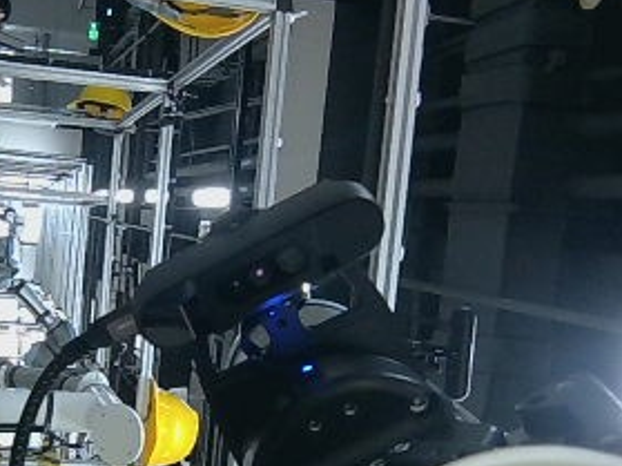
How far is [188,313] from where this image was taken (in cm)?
33.2

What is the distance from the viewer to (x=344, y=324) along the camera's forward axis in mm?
349

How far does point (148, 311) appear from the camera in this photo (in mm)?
334

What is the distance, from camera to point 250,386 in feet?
1.113

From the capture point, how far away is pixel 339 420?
314 mm

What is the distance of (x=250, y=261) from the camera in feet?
1.082

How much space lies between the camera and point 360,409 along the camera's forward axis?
31.4cm

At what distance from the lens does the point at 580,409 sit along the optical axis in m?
0.285
